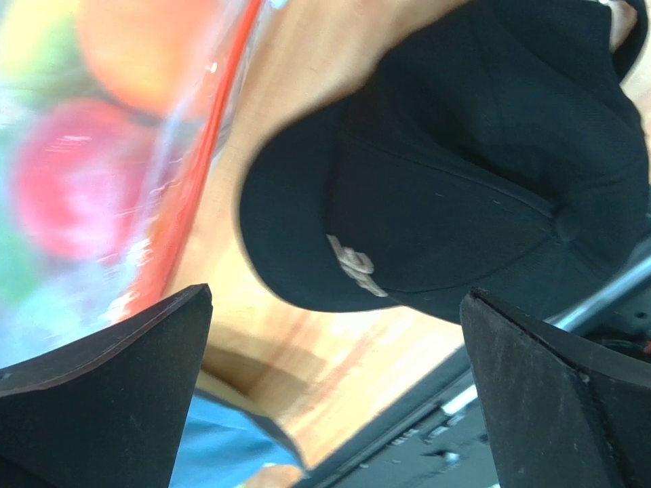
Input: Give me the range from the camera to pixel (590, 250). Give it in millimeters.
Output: Estimated at 205 mm.
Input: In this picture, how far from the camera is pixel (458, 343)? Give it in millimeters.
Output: It's about 375 mm away.
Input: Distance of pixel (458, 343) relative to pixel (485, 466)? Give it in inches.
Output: That's roughly 6.9 in.
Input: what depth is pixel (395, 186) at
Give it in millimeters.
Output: 206 mm, roughly.
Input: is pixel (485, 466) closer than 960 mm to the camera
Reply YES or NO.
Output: YES
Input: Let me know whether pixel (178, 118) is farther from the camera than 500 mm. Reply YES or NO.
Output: NO
